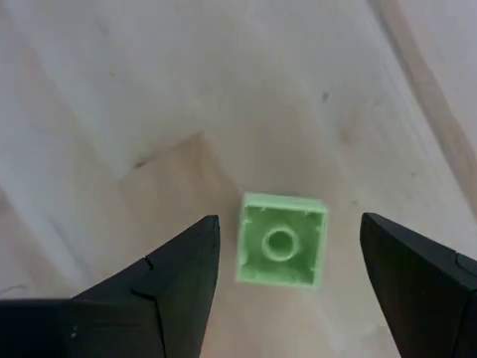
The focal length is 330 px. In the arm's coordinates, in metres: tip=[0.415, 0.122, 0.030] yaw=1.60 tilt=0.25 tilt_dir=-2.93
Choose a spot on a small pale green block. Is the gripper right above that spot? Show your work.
Small pale green block: at (283, 242)
Spot straight below the gripper: (295, 220)
Error right in the image ≈ -0.005 m
Error up in the image ≈ -0.009 m
Image right, in the arm's axes = (cos(yaw), sin(yaw)) = (cos(1.60), sin(1.60)) = (-0.029, 1.000)
Image up, in the arm's axes = (-sin(yaw), cos(yaw)) = (-1.000, -0.029)
Move = error right × image right + error up × image up = -0.005 × (-0.029, 1.000) + (-0.009) × (-1.000, -0.029) = (0.009, -0.005) m
Goal = tip + move = (0.415, 0.122) + (0.009, -0.005) = (0.424, 0.117) m
Distance to move = √(0.009² + (-0.005)²) = 0.010 m
Lined up (within 0.02 m)? 0.010 < 0.02, so yes
